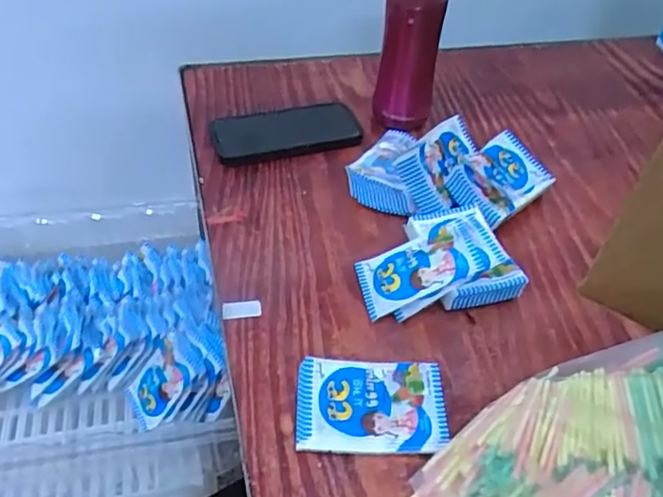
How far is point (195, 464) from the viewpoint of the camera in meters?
0.638

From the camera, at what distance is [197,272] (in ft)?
2.484

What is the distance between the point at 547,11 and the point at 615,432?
807 millimetres

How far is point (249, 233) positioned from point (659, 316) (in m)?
0.358

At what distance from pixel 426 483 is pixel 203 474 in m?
0.309

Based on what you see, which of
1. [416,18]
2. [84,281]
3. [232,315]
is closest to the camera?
[232,315]

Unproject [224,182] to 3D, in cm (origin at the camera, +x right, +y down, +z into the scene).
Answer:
(-11.5, -7.0, 66.0)

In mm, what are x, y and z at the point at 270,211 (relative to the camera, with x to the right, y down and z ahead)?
(-61, -37, 624)

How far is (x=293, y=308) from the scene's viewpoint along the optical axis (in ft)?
1.737

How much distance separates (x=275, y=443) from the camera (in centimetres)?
43.8

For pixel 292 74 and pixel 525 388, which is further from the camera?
pixel 292 74

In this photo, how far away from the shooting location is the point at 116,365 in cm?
69.3

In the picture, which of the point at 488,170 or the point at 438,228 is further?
the point at 488,170

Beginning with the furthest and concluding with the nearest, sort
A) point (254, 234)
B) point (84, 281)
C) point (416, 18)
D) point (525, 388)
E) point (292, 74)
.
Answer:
point (292, 74)
point (84, 281)
point (416, 18)
point (254, 234)
point (525, 388)

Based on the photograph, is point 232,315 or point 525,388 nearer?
point 525,388

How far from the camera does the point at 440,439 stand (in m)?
0.437

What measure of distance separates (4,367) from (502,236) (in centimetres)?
55.8

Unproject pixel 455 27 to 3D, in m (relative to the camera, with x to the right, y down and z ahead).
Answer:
(0.193, -0.343, 0.957)

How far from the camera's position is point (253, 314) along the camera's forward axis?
522mm

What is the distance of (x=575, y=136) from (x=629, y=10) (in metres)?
0.445

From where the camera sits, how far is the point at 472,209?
58.7 centimetres

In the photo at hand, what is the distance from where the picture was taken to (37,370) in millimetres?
684

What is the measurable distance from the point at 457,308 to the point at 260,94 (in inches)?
18.47
